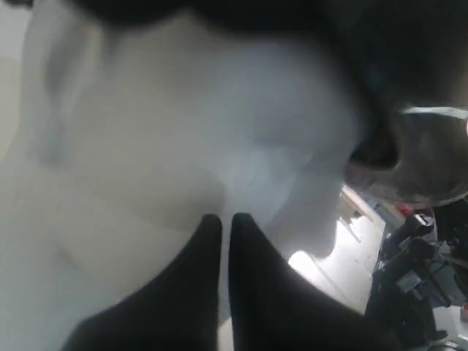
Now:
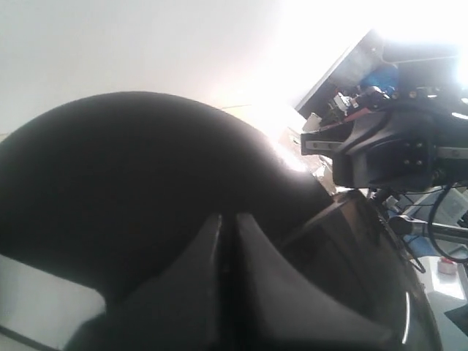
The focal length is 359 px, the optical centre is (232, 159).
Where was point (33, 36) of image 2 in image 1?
out of view
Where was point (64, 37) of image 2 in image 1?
out of view
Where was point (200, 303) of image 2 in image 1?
on the gripper
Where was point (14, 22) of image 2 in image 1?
out of view
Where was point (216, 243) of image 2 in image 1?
on the gripper
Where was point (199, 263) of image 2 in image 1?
on the gripper
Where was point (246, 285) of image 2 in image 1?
on the gripper
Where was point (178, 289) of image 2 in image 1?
on the gripper
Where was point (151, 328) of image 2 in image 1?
on the gripper
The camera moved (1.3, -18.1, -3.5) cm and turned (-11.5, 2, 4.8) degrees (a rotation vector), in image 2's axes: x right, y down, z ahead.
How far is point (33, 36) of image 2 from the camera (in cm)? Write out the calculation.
In image 1: out of view, so can't triangulate
Depth by eye ≈ 49.5 cm
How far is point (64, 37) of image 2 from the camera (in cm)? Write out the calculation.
In image 1: out of view, so can't triangulate
Depth by eye ≈ 53.3 cm
